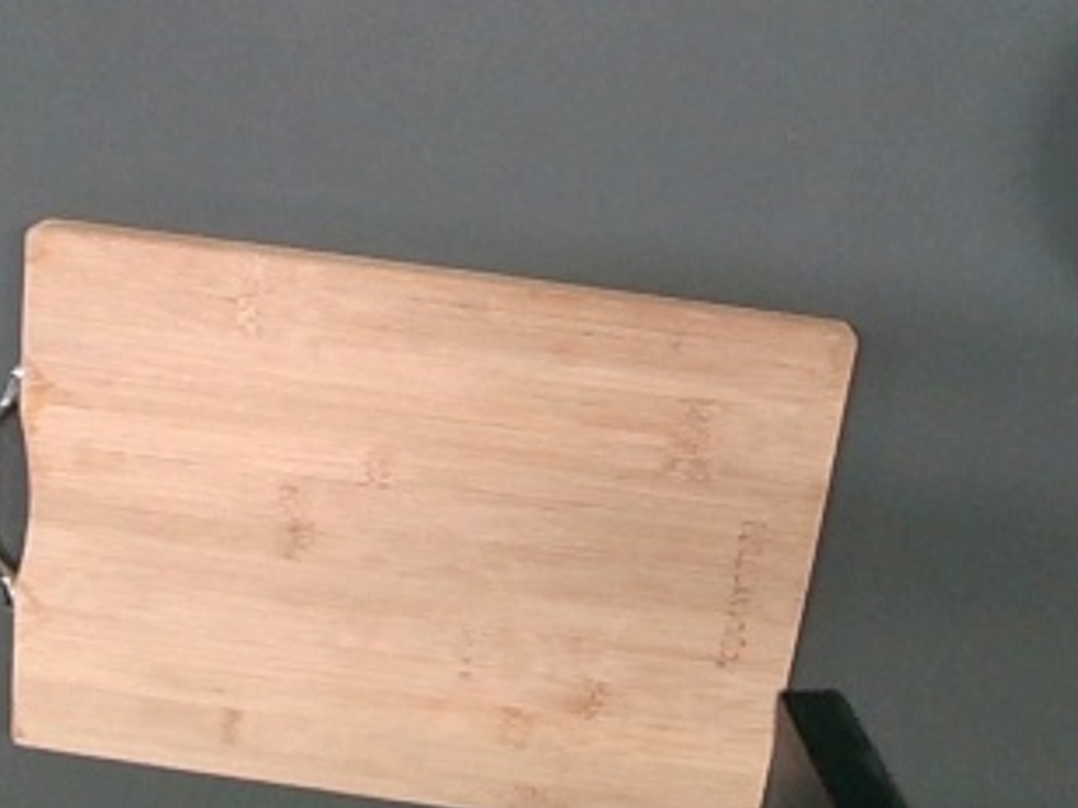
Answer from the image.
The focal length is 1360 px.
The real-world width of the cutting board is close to 327 millimeters.
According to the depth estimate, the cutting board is 564 millimeters from the camera.
